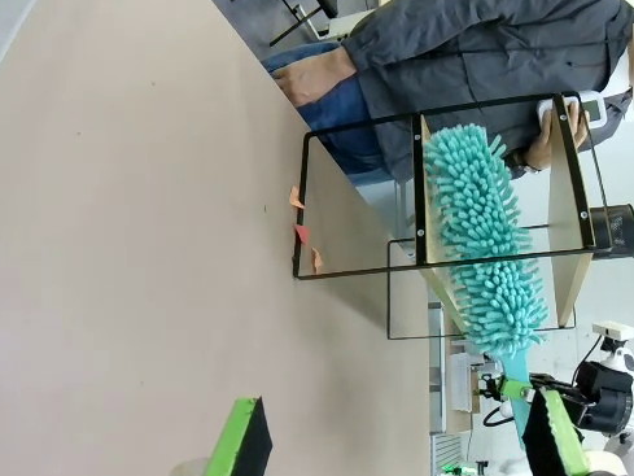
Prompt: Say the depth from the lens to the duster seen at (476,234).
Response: 52.8cm

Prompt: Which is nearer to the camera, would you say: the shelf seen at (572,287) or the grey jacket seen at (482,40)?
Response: The shelf

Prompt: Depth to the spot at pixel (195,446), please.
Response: 34.9cm

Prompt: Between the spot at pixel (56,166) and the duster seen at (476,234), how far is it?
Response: 44.1cm

